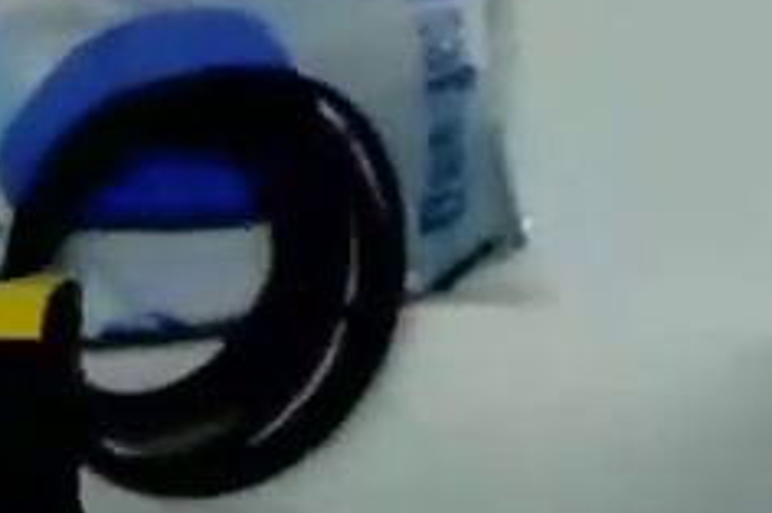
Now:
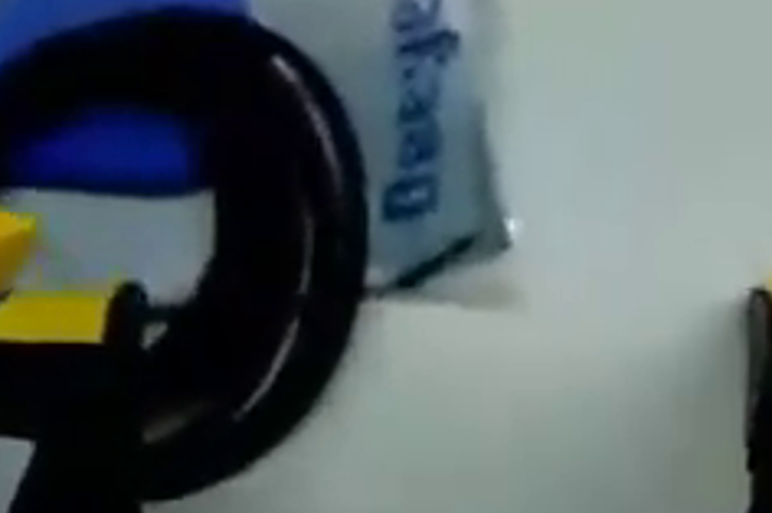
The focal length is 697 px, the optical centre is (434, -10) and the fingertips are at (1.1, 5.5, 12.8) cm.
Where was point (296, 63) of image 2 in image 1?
[338, 107]
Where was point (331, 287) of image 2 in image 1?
[374, 297]
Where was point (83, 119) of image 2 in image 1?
[142, 166]
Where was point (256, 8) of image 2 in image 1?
[298, 60]
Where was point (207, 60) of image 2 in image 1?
[254, 108]
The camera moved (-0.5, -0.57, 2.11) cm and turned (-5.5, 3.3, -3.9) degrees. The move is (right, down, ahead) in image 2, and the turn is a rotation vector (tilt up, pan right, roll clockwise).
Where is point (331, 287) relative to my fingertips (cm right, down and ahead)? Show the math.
In image 1: (374, 297)
Lens distortion: significant, but it mostly cancels in the depth
Without the rotation = (374, 297) rotated by (5.5, -3.3, 3.9) degrees = (318, 216)
Disparity in y = 216 - 287 = -71 px
Pixels from centre = 216 - (-10) = 226 px
Depth = (focal length * move down - pixels from centre * move ahead) / disparity = (697 * (-0.57) - 226 * 2.11) / (-71) = (-397.29 - 476.86) / (-71) = -874.15 / (-71) = 12.3 cm
Right of the camera ≈ -2.0 cm
Down from the camera ≈ 5.7 cm
From the fingertips = (right, down, depth) - fingertips = (-2.0, 5.7, 12.3) - (1.1, 5.5, 12.8) = (-3.1, 0.2, -0.5) cm
Between the fingers? maybe
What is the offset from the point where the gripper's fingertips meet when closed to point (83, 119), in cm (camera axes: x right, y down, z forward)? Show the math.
In image 1: (142, 166)
Lens distortion: significant, but it mostly cancels in the depth
Without the rotation = (142, 166) rotated by (5.5, -3.3, 3.9) degrees = (90, 78)
Disparity in y = 78 - 119 = -41 px
Pixels from centre = 78 - (-10) = 88 px
Depth = (focal length * move down - pixels from centre * move ahead) / disparity = (697 * (-0.57) - 88 * 2.11) / (-41) = (-397.29 - 185.68) / (-41) = -582.97 / (-41) = 14.2 cm
Right of the camera ≈ -8.0 cm
Down from the camera ≈ 2.9 cm
From the fingertips = (right, down, depth) - fingertips = (-8.0, 2.9, 14.2) - (1.1, 5.5, 12.8) = (-9.1, -2.6, 1.4) cm
Between the fingers? no
